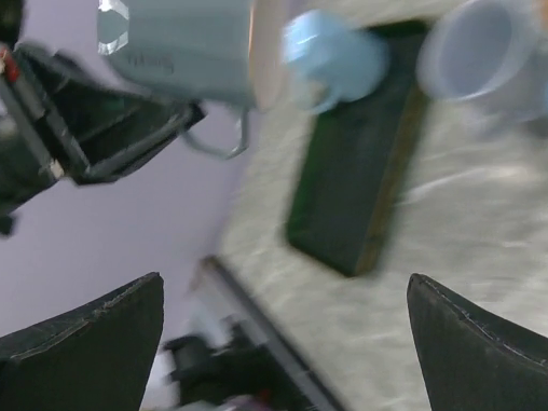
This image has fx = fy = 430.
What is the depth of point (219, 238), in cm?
84.1
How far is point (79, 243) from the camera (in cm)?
71.4
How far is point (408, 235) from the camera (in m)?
0.47
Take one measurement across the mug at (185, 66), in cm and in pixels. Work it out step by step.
True size ~ 11.0 cm
Edges: (111, 66), (283, 66)
Apparent size = 283 - 111 = 172 px
